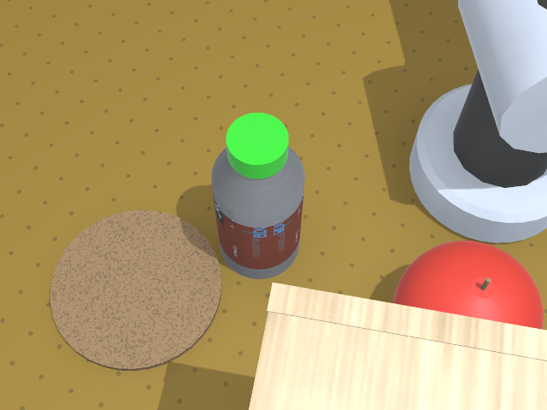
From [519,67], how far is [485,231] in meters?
0.136

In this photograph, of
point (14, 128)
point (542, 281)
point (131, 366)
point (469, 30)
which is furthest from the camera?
point (14, 128)

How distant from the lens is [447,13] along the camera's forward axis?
551mm

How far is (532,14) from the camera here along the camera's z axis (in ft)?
1.109

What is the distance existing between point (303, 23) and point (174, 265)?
0.209m

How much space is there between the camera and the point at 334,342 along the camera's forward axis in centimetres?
24.8

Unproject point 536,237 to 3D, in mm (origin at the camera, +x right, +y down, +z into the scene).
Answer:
(162, 20, 465)

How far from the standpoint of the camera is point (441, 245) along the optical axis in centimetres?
40.2

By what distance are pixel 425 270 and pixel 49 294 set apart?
21.9 cm

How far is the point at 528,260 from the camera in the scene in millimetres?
457

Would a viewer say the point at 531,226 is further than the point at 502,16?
Yes

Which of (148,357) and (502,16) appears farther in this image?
(148,357)

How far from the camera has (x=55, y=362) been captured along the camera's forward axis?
42.6 cm

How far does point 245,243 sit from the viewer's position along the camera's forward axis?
40.9 cm

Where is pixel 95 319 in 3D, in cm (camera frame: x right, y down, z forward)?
(-10.3, 6.6, 43.4)

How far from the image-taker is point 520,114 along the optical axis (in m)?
0.349

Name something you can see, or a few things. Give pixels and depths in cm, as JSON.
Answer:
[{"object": "coaster", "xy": [136, 289], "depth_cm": 44.2}]

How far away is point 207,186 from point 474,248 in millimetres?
176
